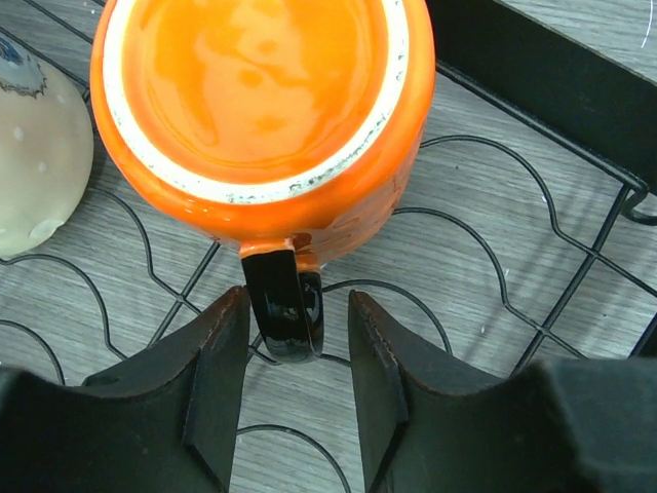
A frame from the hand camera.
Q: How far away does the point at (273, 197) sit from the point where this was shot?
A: 9.4 cm.
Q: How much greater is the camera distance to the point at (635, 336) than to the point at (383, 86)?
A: By about 9.8 cm.
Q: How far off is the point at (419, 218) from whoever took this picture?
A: 20.2 cm.
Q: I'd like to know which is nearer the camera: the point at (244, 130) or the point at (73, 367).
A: The point at (244, 130), by the look of it.
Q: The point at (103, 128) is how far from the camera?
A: 9.9 cm or so.
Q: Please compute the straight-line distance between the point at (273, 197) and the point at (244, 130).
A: Approximately 1.8 cm.
